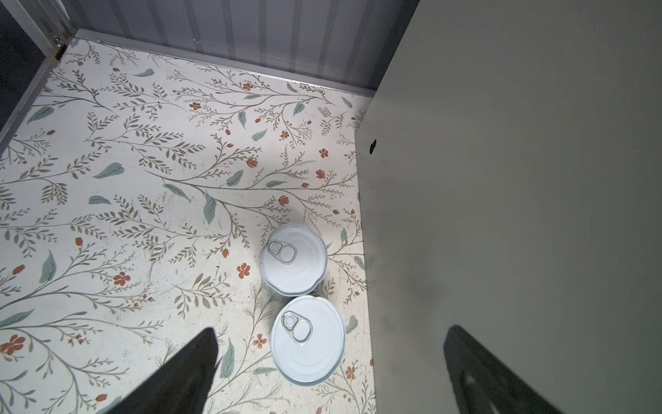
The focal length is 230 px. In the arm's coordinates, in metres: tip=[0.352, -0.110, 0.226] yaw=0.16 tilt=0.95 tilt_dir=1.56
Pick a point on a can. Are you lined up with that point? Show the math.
Can: at (309, 328)
Where the gripper would land if lowered straight down: (292, 336)
Gap right in the image ≈ 0.016 m
Gap up in the image ≈ 0.006 m
Image right, in the arm's axes = (cos(yaw), sin(yaw)) = (cos(0.16), sin(0.16)) = (0.987, 0.159)
Image up, in the arm's axes = (-sin(yaw), cos(yaw)) = (-0.159, 0.987)
Move = gap right · image right + gap up · image up = 0.016 · (0.987, 0.159) + 0.006 · (-0.159, 0.987) = (0.015, 0.008) m
Target = tip + move = (0.352, -0.110) + (0.015, 0.008) = (0.367, -0.102) m
Length of the move = √(0.015² + 0.008²) = 0.017 m
Lined up (within 0.02 m)? 0.017 < 0.02, so yes
